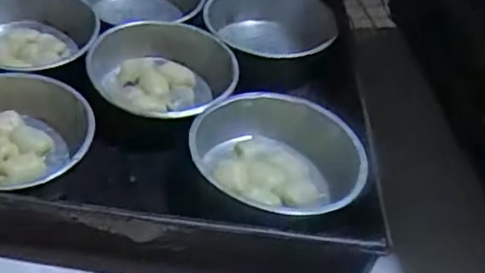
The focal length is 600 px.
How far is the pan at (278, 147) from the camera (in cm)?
57.5
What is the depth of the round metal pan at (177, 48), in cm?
65.8
